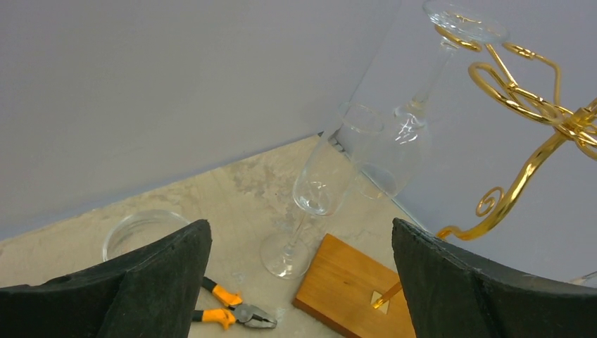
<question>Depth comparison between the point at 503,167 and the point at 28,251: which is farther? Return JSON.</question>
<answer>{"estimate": "point at 503,167"}</answer>
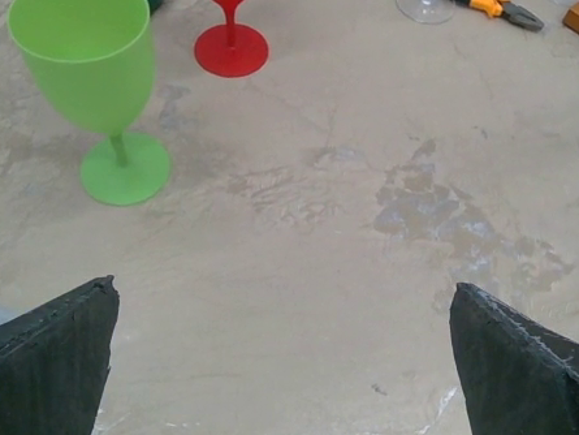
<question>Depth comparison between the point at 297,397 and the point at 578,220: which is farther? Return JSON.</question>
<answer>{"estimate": "point at 578,220"}</answer>
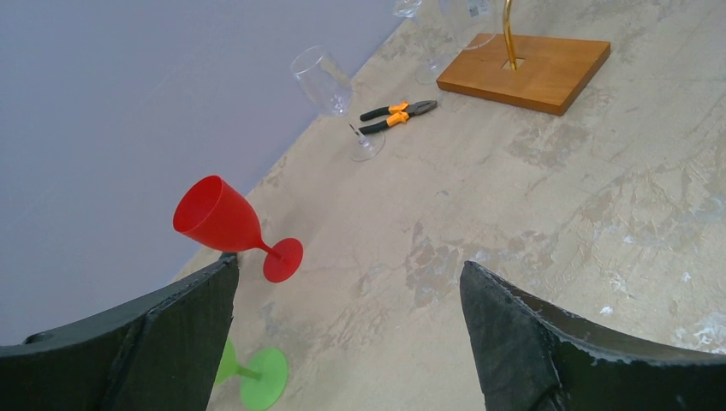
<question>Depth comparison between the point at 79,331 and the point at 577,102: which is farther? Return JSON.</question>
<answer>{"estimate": "point at 577,102"}</answer>
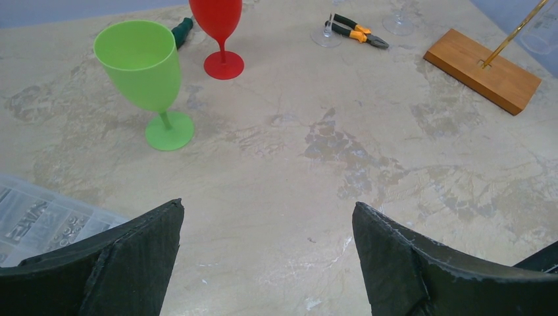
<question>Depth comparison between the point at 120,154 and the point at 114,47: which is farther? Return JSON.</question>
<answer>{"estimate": "point at 120,154"}</answer>
